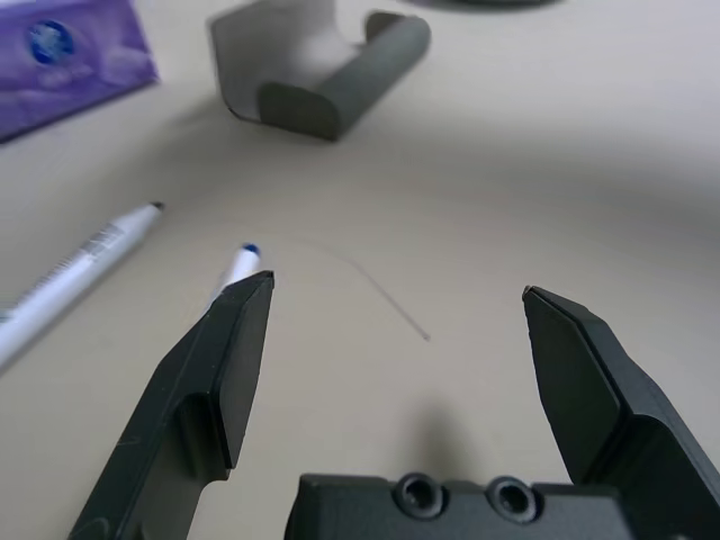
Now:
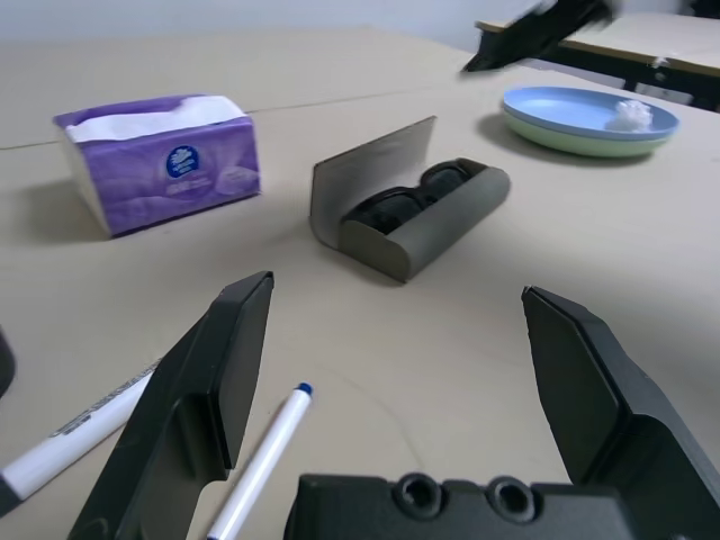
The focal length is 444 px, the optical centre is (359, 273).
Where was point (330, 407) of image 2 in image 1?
[282, 265]
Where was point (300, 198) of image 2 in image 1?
[205, 78]
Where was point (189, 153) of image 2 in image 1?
[58, 32]
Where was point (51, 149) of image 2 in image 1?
out of view
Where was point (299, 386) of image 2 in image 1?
[244, 246]
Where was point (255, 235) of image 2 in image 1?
[163, 122]
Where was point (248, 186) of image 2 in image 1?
[140, 72]
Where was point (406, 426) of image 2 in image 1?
[365, 267]
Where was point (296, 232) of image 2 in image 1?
[208, 110]
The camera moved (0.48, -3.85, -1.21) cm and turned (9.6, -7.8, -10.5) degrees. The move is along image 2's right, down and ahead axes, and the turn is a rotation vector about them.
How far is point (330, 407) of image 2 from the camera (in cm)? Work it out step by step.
In image 1: (282, 265)
Lens distortion: small
Corrected for the turn = (282, 265) rotated by (-9.6, 7.8, 10.5) degrees = (339, 331)
Disparity in y = 331 - 407 = -76 px
Pixels from centre = 331 - 273 = 58 px
Depth = (focal length · move down - pixels from centre · move ahead) / disparity = (444 · (-3.85) - 58 · (-1.21)) / (-76) = (-1709.4 - (-70.18)) / (-76) = -1639.22 / (-76) = 21.6 cm
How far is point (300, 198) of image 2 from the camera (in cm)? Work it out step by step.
In image 1: (205, 78)
Lens distortion: small
Corrected for the turn = (205, 78) rotated by (-9.6, 7.8, 10.5) degrees = (305, 149)
Disparity in y = 149 - 198 = -49 px
Pixels from centre = 149 - 273 = -124 px
Depth = (focal length · move down - pixels from centre · move ahead) / disparity = (444 · (-3.85) - (-124) · (-1.21)) / (-49) = (-1709.4 - 150.04) / (-49) = -1859.44 / (-49) = 37.9 cm
